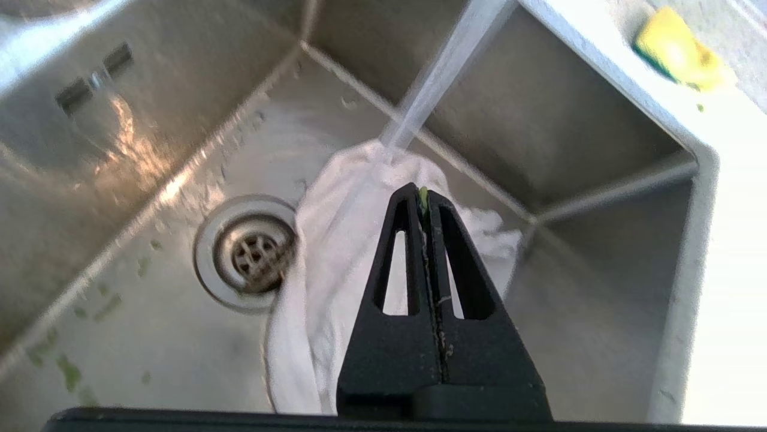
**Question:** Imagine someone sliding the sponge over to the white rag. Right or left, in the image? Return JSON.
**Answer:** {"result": "left"}

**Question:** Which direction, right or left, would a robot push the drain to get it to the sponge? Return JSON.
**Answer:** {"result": "right"}

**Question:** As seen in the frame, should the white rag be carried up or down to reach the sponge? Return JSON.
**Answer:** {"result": "up"}

